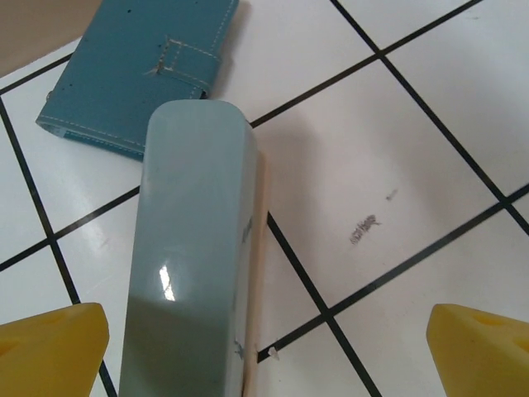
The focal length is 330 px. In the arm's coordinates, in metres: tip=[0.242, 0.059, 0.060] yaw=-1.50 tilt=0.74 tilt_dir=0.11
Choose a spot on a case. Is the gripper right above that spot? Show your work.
Case: pixel (194, 248)
Going straight down, the gripper lands at: (271, 310)
Offset right in the picture ≈ -0.022 m
Offset up in the picture ≈ 0.021 m
Picture right, in the arm's axes = (cos(yaw), sin(yaw)) = (cos(-1.50), sin(-1.50)) = (0.071, -0.997)
Picture up, in the arm's axes = (-sin(yaw), cos(yaw)) = (0.997, 0.071)
Move = offset right · picture right + offset up · picture up = -0.022 · (0.071, -0.997) + 0.021 · (0.997, 0.071) = (0.019, 0.023) m
New position = tip + move = (0.242, 0.059) + (0.019, 0.023) = (0.261, 0.082) m
Distance to move = √(0.019² + 0.023²) = 0.030 m
Lined up (within 0.02 m)? 0.030 ≥ 0.02, so no
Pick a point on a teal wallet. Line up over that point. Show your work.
Teal wallet: pixel (140, 70)
Going straight down, the gripper lands at: (271, 310)
Offset right in the picture ≈ -0.067 m
Offset up in the picture ≈ 0.119 m
Picture right, in the arm's axes = (cos(yaw), sin(yaw)) = (cos(-1.50), sin(-1.50)) = (0.071, -0.997)
Picture up, in the arm's axes = (-sin(yaw), cos(yaw)) = (0.997, 0.071)
Move = offset right · picture right + offset up · picture up = -0.067 · (0.071, -0.997) + 0.119 · (0.997, 0.071) = (0.114, 0.075) m
New position = tip + move = (0.242, 0.059) + (0.114, 0.075) = (0.356, 0.134) m
Distance to move = √(0.114² + 0.075²) = 0.136 m
Lined up already (within 0.02 m)? 0.136 ≥ 0.02, so no
